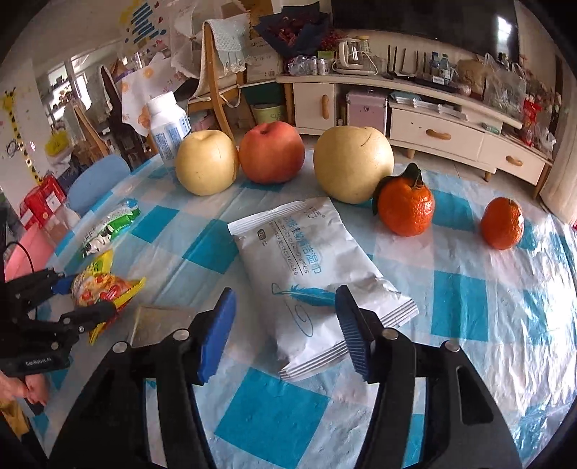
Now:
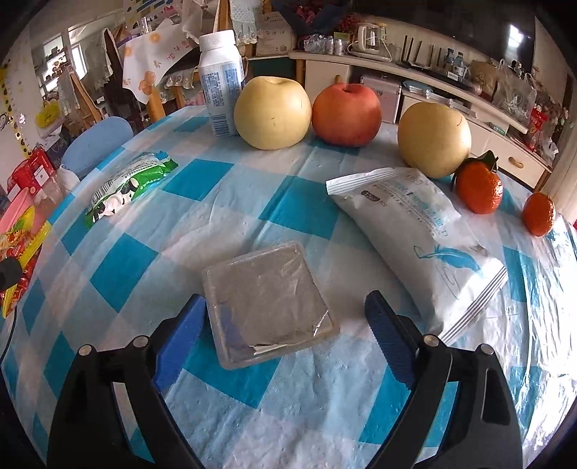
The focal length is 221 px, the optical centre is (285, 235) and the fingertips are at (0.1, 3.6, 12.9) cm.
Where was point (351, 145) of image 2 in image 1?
[274, 182]
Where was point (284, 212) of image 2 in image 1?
[199, 251]
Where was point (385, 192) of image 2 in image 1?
[273, 230]
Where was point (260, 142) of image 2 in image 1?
[196, 191]
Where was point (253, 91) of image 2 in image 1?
[183, 148]
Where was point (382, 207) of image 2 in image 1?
[261, 246]
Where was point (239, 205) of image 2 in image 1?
[172, 246]
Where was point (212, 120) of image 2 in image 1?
[169, 171]
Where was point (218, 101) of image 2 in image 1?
[169, 156]
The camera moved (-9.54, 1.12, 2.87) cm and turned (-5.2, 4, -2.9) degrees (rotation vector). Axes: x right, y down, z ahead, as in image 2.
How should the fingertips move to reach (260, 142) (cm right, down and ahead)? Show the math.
Same point in image 1: (196, 191)
Lens distortion: too large to triangulate
Depth by eye ≈ 20.1 cm
Right of the camera ≈ -2.4 cm
Down from the camera ≈ -9.0 cm
Offset = (right, down, depth) − fingertips = (-2.4, -9.0, 20.1) − (0.1, 3.6, 12.9) = (-2.5, -12.6, 7.2) cm
Would the fingertips close on that exact spot? no
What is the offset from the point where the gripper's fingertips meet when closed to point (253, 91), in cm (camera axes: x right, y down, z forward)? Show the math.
Same point in image 1: (183, 148)
Lens distortion: too large to triangulate
Depth by eye ≈ 17.2 cm
Right of the camera ≈ -2.9 cm
Down from the camera ≈ -13.4 cm
Offset = (right, down, depth) − fingertips = (-2.9, -13.4, 17.2) − (0.1, 3.6, 12.9) = (-3.0, -17.0, 4.3) cm
Would the fingertips close on that exact spot? no
